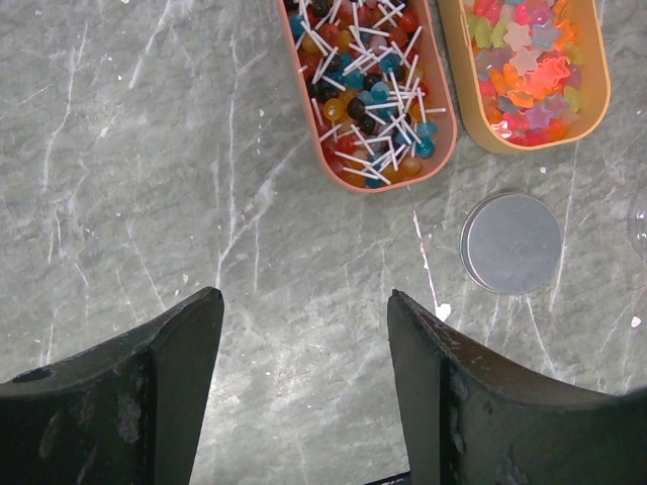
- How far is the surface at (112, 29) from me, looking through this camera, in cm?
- 33.1 cm
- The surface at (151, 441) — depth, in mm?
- 87 mm
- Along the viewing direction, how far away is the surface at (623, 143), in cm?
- 37.2 cm
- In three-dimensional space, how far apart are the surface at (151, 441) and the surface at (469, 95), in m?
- 0.315 m
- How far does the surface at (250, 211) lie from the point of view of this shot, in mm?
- 349 mm
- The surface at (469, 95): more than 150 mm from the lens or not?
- Yes
